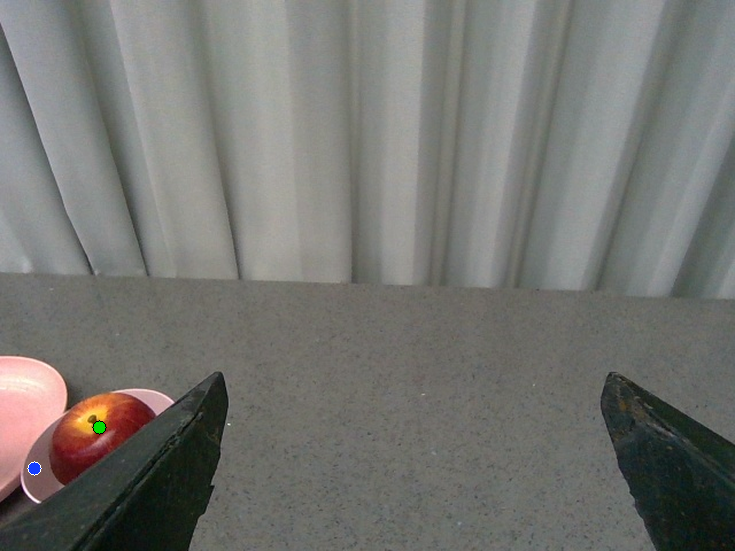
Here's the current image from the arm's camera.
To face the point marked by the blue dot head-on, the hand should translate 11.0 inches left and 9.8 inches down.
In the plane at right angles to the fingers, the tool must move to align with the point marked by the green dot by 8.4 inches left and 7.8 inches down.
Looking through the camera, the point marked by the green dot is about 13.6 inches away.
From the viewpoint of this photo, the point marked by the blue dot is 14.6 inches away.
